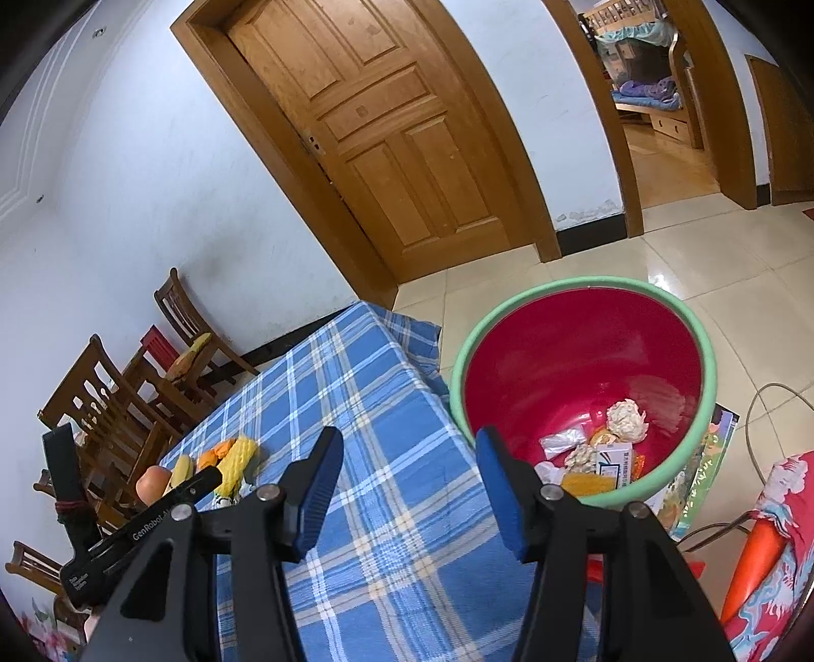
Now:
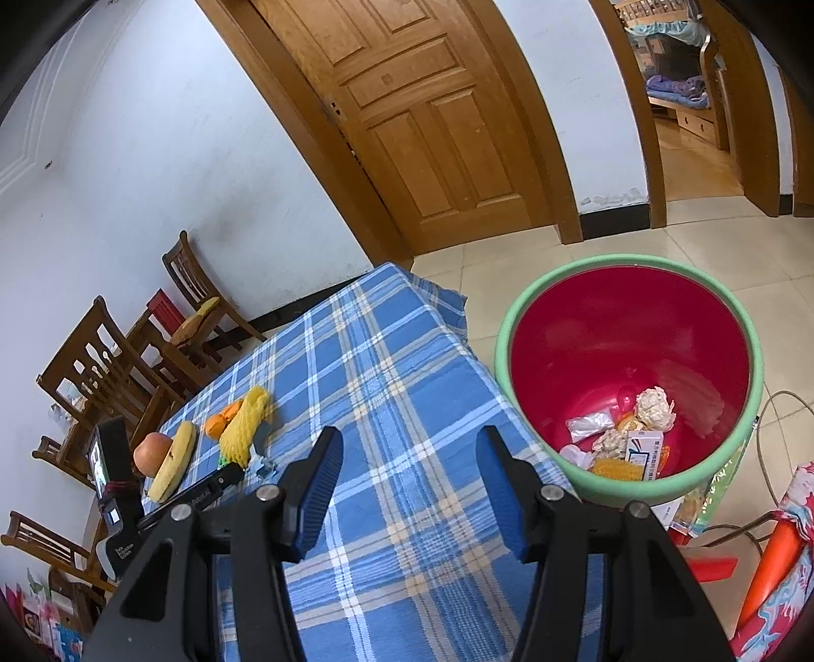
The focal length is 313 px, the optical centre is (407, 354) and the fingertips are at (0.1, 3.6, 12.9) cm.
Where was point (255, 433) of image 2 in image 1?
[245, 465]
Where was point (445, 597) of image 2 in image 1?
[401, 600]
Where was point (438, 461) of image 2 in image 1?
[395, 484]
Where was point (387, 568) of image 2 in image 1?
[353, 576]
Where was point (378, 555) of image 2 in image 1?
[346, 565]
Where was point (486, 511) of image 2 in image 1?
[435, 525]
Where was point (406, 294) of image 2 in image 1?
[374, 332]
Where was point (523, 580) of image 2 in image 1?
[469, 584]
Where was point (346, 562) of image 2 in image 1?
[321, 572]
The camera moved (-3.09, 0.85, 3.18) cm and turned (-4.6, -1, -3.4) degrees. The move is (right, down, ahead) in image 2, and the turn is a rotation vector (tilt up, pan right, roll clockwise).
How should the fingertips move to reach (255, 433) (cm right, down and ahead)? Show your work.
In image 1: (245, 465)
Lens distortion: too large to triangulate
Estimated depth ≈ 29.0 cm
Right of the camera ≈ -15.8 cm
Down from the camera ≈ 8.2 cm
Offset = (right, down, depth) - fingertips = (-15.8, 8.2, 29.0) - (0.1, 3.6, 12.9) = (-15.9, 4.6, 16.1) cm
Between the fingers? no
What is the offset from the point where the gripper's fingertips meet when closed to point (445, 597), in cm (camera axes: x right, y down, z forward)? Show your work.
In image 1: (401, 600)
Lens distortion: too large to triangulate
Estimated depth ≈ 13.1 cm
Right of the camera ≈ 2.1 cm
Down from the camera ≈ 13.2 cm
Offset = (right, down, depth) - fingertips = (2.1, 13.2, 13.1) - (0.1, 3.6, 12.9) = (2.0, 9.6, 0.2) cm
Between the fingers? no
